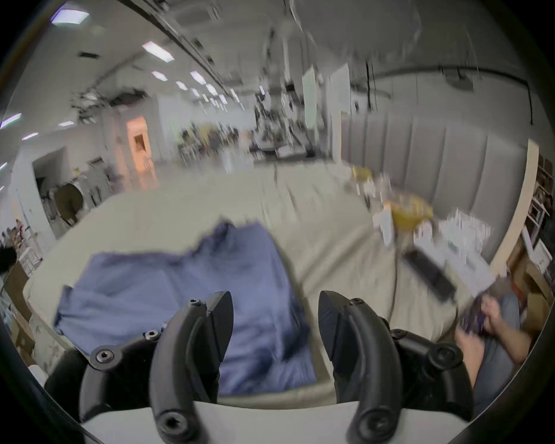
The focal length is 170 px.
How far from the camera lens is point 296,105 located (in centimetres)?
233.6

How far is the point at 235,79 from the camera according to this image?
545.5 cm

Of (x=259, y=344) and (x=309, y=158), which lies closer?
(x=259, y=344)

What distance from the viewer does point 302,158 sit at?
2774 millimetres

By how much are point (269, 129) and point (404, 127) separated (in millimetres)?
3700

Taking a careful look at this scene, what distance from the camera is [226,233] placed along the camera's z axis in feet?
1.39

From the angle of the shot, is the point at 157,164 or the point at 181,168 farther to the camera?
the point at 157,164

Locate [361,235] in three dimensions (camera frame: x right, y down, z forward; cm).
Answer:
(22.4, 3.6, 41.3)

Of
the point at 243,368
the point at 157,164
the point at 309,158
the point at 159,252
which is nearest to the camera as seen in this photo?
the point at 243,368

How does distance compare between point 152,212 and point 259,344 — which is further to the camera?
point 152,212

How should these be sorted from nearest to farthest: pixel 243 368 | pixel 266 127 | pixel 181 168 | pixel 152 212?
1. pixel 243 368
2. pixel 152 212
3. pixel 266 127
4. pixel 181 168

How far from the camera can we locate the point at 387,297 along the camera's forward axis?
0.25m

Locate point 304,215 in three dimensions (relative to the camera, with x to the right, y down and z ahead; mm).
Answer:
(84, -19, 513)

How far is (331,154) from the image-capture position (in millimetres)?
3377

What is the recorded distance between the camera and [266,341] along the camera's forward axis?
0.20 metres

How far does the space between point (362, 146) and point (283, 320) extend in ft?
3.16

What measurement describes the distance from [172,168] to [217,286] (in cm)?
589.2

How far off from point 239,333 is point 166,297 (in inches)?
6.87

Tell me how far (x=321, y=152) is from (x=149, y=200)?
3.98 m

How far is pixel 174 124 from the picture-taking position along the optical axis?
534.9cm

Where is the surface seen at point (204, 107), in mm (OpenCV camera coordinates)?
(-3069, -4809, 5579)

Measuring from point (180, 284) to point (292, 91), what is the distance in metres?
3.19

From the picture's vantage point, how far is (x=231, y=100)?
5812mm
